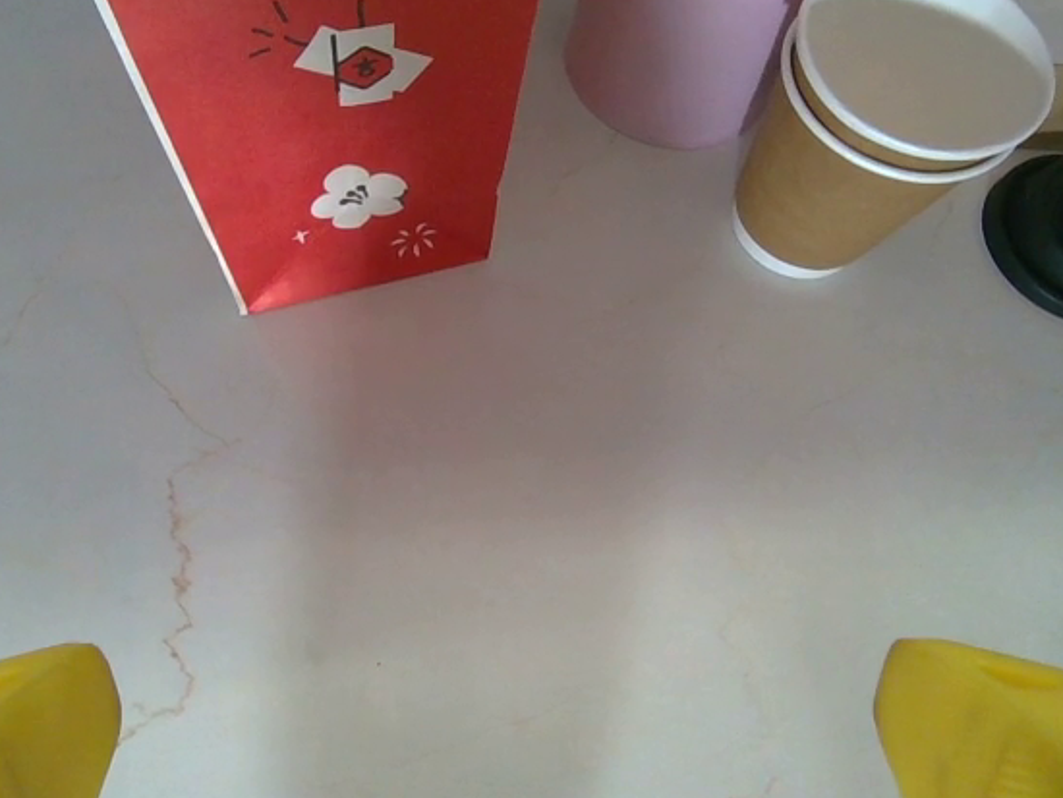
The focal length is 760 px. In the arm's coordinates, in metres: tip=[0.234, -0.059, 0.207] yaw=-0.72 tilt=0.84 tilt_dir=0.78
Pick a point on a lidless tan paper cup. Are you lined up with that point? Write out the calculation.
Lidless tan paper cup: pixel (818, 201)
Going straight down, the gripper lands at: (452, 701)
Gap right in the picture ≈ 0.135 m
Gap up in the picture ≈ 0.173 m
Picture right, in the arm's axes = (cos(yaw), sin(yaw)) = (cos(-0.72), sin(-0.72)) = (0.752, -0.659)
Picture up, in the arm's axes = (-sin(yaw), cos(yaw)) = (0.659, 0.752)
Move = gap right × picture right + gap up × picture up = 0.135 × (0.752, -0.659) + 0.173 × (0.659, 0.752) = (0.216, 0.041) m
Goal = tip + move = (0.234, -0.059) + (0.216, 0.041) = (0.450, -0.018) m
Distance to move = √(0.216² + 0.041²) = 0.220 m
Lined up (within 0.02 m)? 0.220 ≥ 0.02, so no
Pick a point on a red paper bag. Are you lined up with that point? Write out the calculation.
Red paper bag: pixel (329, 80)
Going straight down, the gripper lands at: (452, 701)
Gap right in the picture ≈ -0.039 m
Gap up in the picture ≈ 0.161 m
Picture right, in the arm's axes = (cos(yaw), sin(yaw)) = (cos(-0.72), sin(-0.72)) = (0.752, -0.659)
Picture up, in the arm's axes = (-sin(yaw), cos(yaw)) = (0.659, 0.752)
Move = gap right × picture right + gap up × picture up = -0.039 × (0.752, -0.659) + 0.161 × (0.659, 0.752) = (0.077, 0.147) m
Goal = tip + move = (0.234, -0.059) + (0.077, 0.147) = (0.311, 0.088) m
Distance to move = √(0.077² + 0.147²) = 0.166 m
Lined up (within 0.02 m)? 0.166 ≥ 0.02, so no
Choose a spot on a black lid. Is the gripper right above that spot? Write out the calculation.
Black lid: pixel (1042, 211)
Going straight down, the gripper lands at: (452, 701)
Gap right in the picture ≈ 0.266 m
Gap up in the picture ≈ 0.203 m
Picture right, in the arm's axes = (cos(yaw), sin(yaw)) = (cos(-0.72), sin(-0.72)) = (0.752, -0.659)
Picture up, in the arm's axes = (-sin(yaw), cos(yaw)) = (0.659, 0.752)
Move = gap right × picture right + gap up × picture up = 0.266 × (0.752, -0.659) + 0.203 × (0.659, 0.752) = (0.334, -0.023) m
Goal = tip + move = (0.234, -0.059) + (0.334, -0.023) = (0.568, -0.082) m
Distance to move = √(0.334² + (-0.023)²) = 0.335 m
Lined up (within 0.02 m)? 0.335 ≥ 0.02, so no
